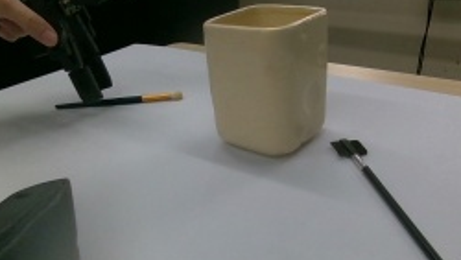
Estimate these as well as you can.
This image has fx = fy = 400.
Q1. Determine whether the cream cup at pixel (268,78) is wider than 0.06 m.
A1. Yep.

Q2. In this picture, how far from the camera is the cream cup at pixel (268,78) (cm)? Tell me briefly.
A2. Looking through the camera, the cream cup at pixel (268,78) is about 30.4 cm away.

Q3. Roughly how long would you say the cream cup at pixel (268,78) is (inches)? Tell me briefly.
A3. From one end to the other, the cream cup at pixel (268,78) is roughly 5.4 in.

